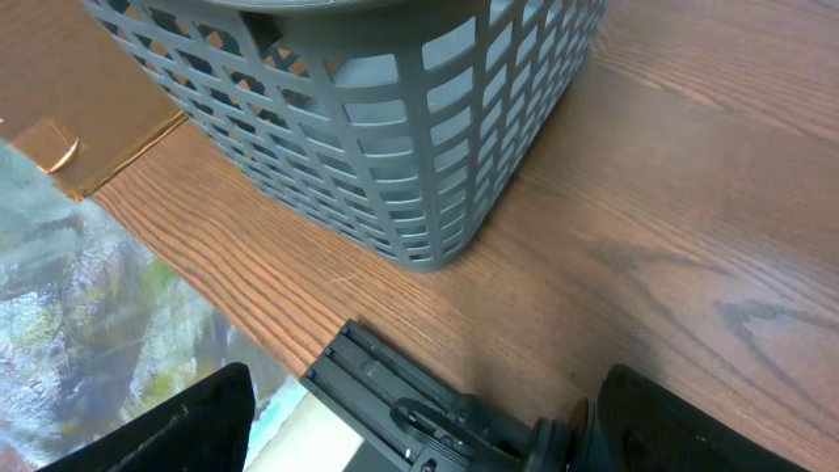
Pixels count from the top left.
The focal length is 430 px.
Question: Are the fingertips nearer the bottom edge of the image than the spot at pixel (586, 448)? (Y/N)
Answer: N

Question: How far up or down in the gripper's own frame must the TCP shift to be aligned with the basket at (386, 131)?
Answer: 3.2 centimetres up

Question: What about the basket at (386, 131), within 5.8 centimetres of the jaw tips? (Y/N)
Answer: N

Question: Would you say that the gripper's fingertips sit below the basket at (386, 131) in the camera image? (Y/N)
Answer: Y

